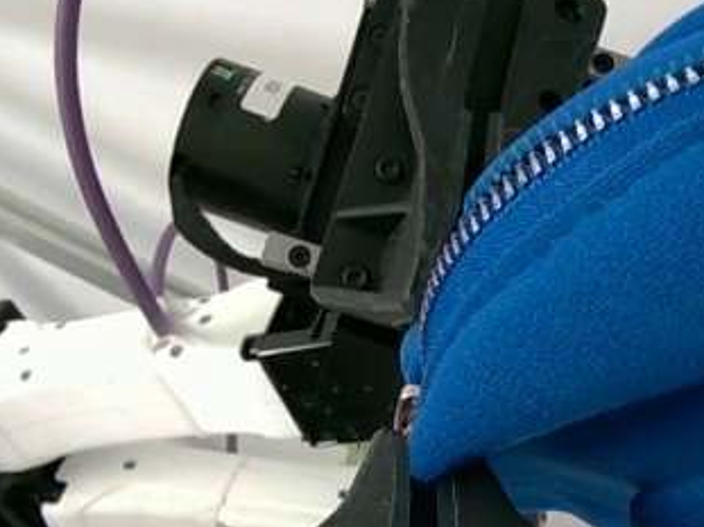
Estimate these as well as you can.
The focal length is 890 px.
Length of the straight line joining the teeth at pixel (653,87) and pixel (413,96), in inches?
Approx. 4 in

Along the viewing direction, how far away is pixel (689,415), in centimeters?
Approx. 12 cm

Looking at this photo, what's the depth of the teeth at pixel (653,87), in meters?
Approx. 0.13 m

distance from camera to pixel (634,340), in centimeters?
Approx. 12 cm

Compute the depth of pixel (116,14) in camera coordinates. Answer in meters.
Approx. 0.74 m

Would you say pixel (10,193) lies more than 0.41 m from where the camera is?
Yes

